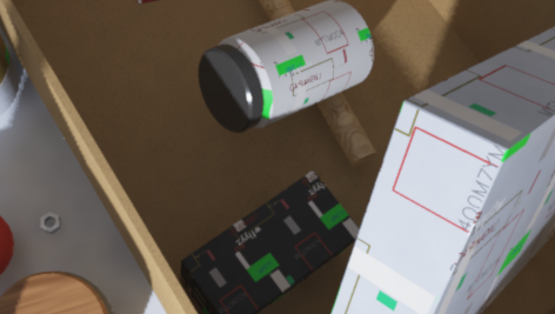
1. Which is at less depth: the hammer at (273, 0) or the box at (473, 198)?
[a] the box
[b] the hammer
[a] the box
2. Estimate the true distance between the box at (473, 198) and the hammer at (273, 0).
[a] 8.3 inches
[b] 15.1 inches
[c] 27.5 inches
[b] 15.1 inches
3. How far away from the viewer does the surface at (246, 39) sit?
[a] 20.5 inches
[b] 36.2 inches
[a] 20.5 inches
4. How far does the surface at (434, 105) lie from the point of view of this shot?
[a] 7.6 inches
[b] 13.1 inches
[b] 13.1 inches
